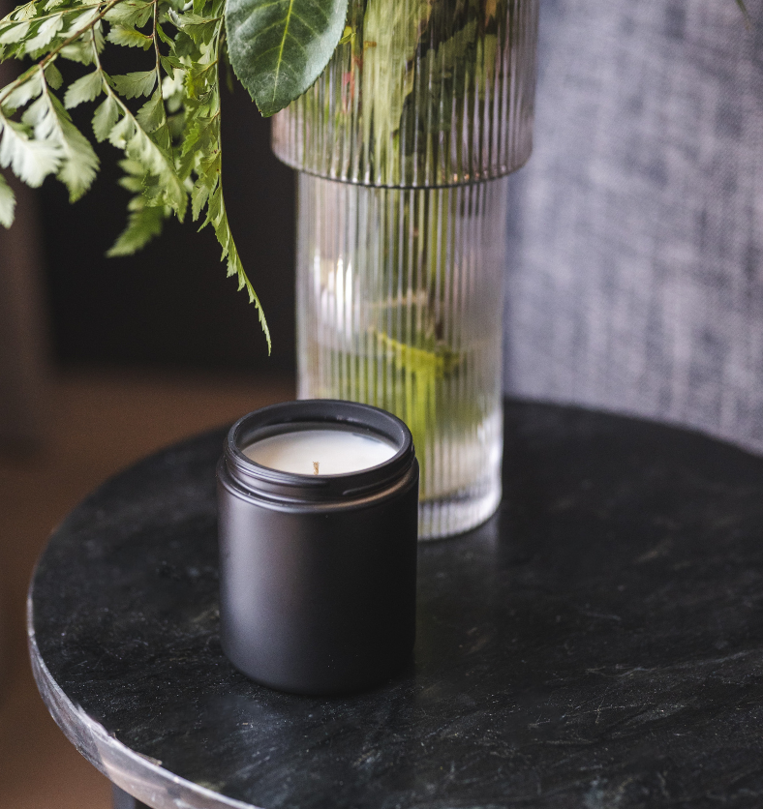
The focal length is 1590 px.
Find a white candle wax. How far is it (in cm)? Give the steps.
Location: (320, 452)
Opposite edges: (243, 452), (396, 450)
Span in pixels = sqrt((396 - 243)^2 + (452 - 450)^2) = 153 px
Actual span ≈ 5.8 cm
Depth = focal length * actual span / span in pixels = 1590 * 5.8 / 153 = 60.3 cm
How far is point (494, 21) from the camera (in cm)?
61.5
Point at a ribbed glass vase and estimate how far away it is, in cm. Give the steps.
Location: (411, 324)
Opposite edges: (367, 188), (472, 524)
Span in pixels = sqrt((472 - 367)^2 + (524 - 188)^2) = 352 px
Actual span ≈ 14.8 cm
Depth = focal length * actual span / span in pixels = 1590 * 14.8 / 352 = 66.9 cm
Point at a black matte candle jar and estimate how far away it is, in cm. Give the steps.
Location: (317, 551)
Opposite edges: (317, 693), (320, 400)
Span in pixels = sqrt((320 - 317)^2 + (693 - 400)^2) = 293 px
Actual span ≈ 10.6 cm
Depth = focal length * actual span / span in pixels = 1590 * 10.6 / 293 = 57.5 cm
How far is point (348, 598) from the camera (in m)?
0.57
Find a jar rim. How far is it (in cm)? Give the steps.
Location: (307, 420)
Opposite edges: (224, 453), (413, 447)
Span in pixels = sqrt((413 - 224)^2 + (453 - 447)^2) = 189 px
Actual span ≈ 7.0 cm
Depth = focal length * actual span / span in pixels = 1590 * 7.0 / 189 = 58.9 cm
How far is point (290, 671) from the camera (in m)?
0.58
